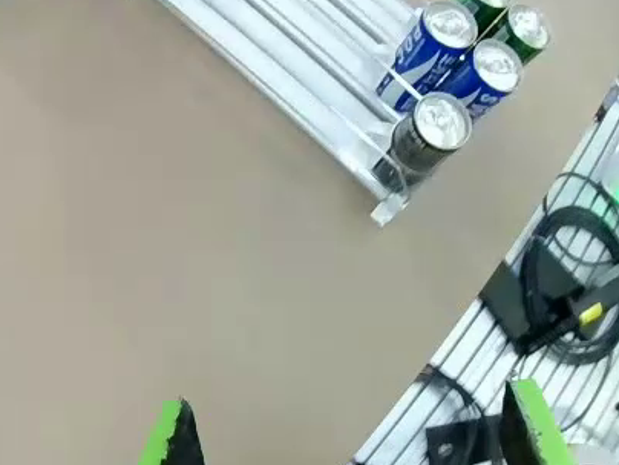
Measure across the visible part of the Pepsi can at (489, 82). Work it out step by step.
Physical size ≈ 4.9 cm
Edge pixels: (464, 57), (504, 98)
Size in the image = √((504 − 464)² + (98 − 57)²) = 57 px
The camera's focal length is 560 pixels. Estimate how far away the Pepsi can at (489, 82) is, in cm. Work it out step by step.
Distance from the camera = focal length × physical size / size in the image = 560 × 4.9 / 57 = 48.1 cm
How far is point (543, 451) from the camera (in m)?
0.101
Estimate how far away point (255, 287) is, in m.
0.505
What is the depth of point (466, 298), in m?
0.553
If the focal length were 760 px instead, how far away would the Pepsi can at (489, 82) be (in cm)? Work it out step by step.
Distance from the camera = focal length × physical size / size in the image = 760 × 4.9 / 57 = 65.3 cm
